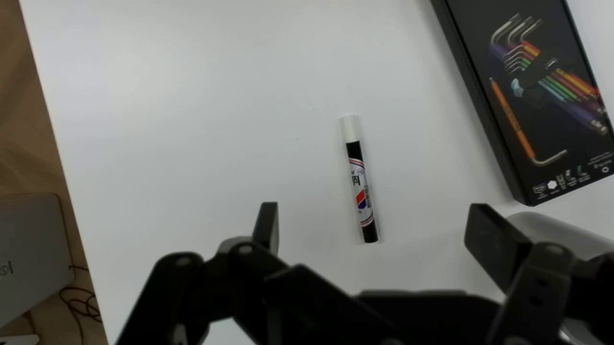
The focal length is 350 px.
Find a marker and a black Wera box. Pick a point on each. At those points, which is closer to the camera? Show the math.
Marker: at (363, 204), depth ≈ 39.3 cm
Black Wera box: at (514, 42), depth ≈ 32.9 cm
Depths: 32.9 < 39.3
Closer: black Wera box
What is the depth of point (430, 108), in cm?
38.0
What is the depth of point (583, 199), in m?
0.38
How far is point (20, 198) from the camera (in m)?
1.15
